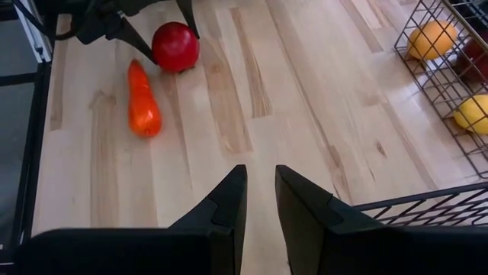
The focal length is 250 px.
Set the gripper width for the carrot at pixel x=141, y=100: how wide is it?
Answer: 3.4 centimeters or so.
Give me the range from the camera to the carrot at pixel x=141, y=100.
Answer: Around 32.1 centimeters.
